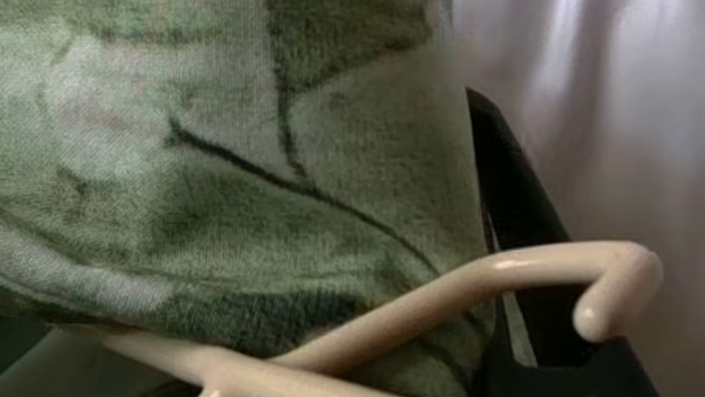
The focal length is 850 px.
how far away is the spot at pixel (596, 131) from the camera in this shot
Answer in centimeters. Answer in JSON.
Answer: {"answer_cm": 28.2}
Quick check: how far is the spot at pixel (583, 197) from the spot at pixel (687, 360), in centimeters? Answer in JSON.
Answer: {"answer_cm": 6.0}
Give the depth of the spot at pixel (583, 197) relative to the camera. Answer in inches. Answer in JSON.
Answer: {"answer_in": 11.0}
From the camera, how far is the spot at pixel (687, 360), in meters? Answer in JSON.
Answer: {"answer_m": 0.264}
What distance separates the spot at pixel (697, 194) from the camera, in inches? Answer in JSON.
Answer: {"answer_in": 10.7}
